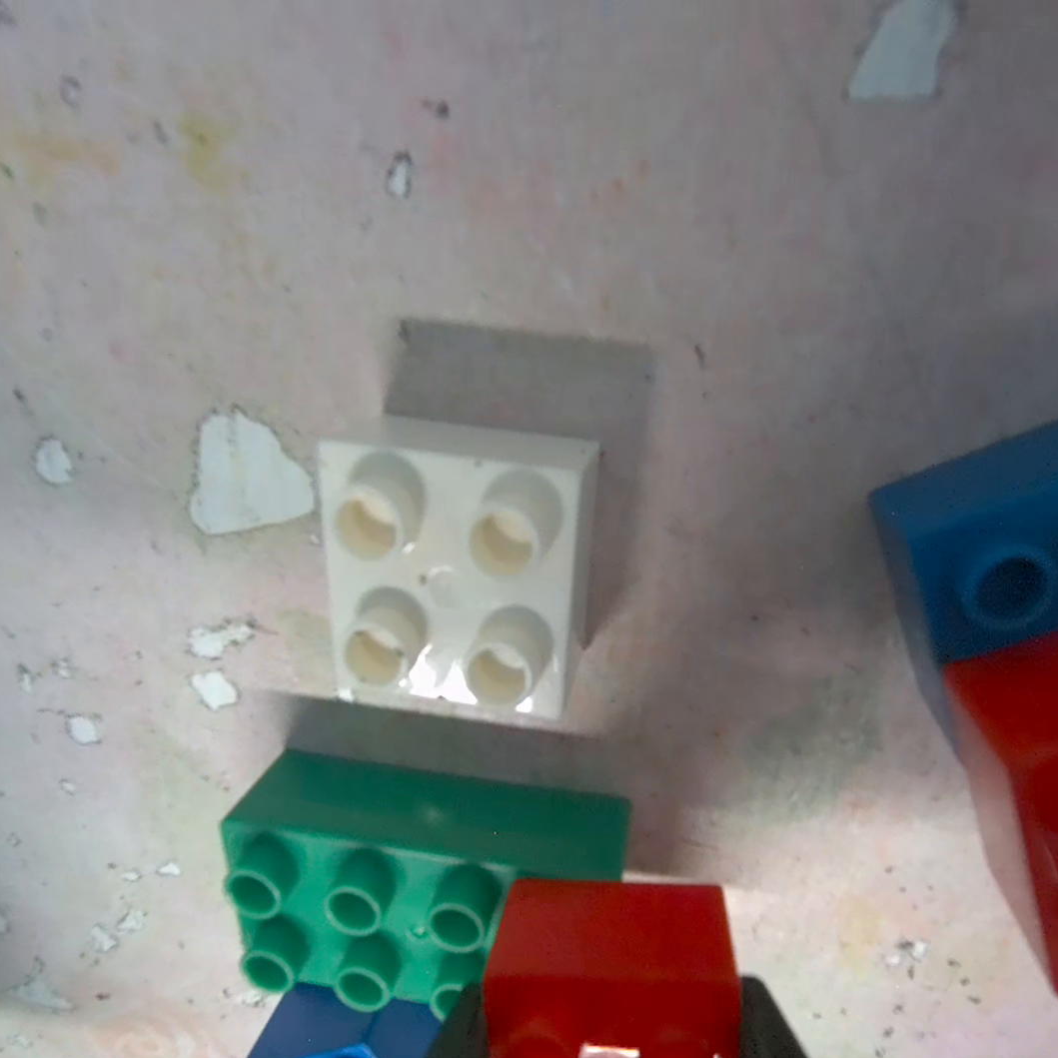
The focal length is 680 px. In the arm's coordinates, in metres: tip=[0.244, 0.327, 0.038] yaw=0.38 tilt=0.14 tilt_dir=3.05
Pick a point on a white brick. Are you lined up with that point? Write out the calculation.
White brick: at (458, 567)
Going straight down, the gripper lands at: (595, 1001)
Offset right in the image ≈ -0.019 m
Offset up in the image ≈ 0.055 m
Image right, in the arm's axes = (cos(yaw), sin(yaw)) = (cos(0.38), sin(0.38)) = (0.929, 0.371)
Image up, in the arm's axes = (-sin(yaw), cos(yaw)) = (-0.371, 0.929)
Move = offset right × image right + offset up × image up = -0.019 × (0.929, 0.371) + 0.055 × (-0.371, 0.929) = (-0.038, 0.044) m
New position = tip + move = (0.244, 0.327) + (-0.038, 0.044) = (0.206, 0.371) m
Distance to move = √((-0.038)² + 0.044²) = 0.058 m
Lined up (within 0.02 m)? 0.058 ≥ 0.02, so no
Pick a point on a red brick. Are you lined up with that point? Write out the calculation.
Red brick: at (610, 963)
Going straight down, the gripper lands at: (595, 1001)
Offset right in the image ≈ 0.003 m
Offset up in the image ≈ 0.012 m
Image right, in the arm's axes = (cos(yaw), sin(yaw)) = (cos(0.38), sin(0.38)) = (0.929, 0.371)
Image up, in the arm's axes = (-sin(yaw), cos(yaw)) = (-0.371, 0.929)
Move = offset right × image right + offset up × image up = 0.003 × (0.929, 0.371) + 0.012 × (-0.371, 0.929) = (-0.002, 0.012) m
New position = tip + move = (0.244, 0.327) + (-0.002, 0.012) = (0.242, 0.339) m
Distance to move = √((-0.002)² + 0.012²) = 0.012 m
Lined up (within 0.02 m)? 0.012 < 0.02, so yes
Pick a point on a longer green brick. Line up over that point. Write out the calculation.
Longer green brick: at (395, 895)
Going straight down, the gripper lands at: (595, 1001)
Offset right in the image ≈ -0.035 m
Offset up in the image ≈ 0.002 m
Image right, in the arm's axes = (cos(yaw), sin(yaw)) = (cos(0.38), sin(0.38)) = (0.929, 0.371)
Image up, in the arm's axes = (-sin(yaw), cos(yaw)) = (-0.371, 0.929)
Move = offset right × image right + offset up × image up = -0.035 × (0.929, 0.371) + 0.002 × (-0.371, 0.929) = (-0.033, -0.011) m
New position = tip + move = (0.244, 0.327) + (-0.033, -0.011) = (0.211, 0.316) m
Distance to move = √((-0.033)² + (-0.011)²) = 0.035 m
Lined up before the move (within 0.02 m)? 0.035 ≥ 0.02, so no
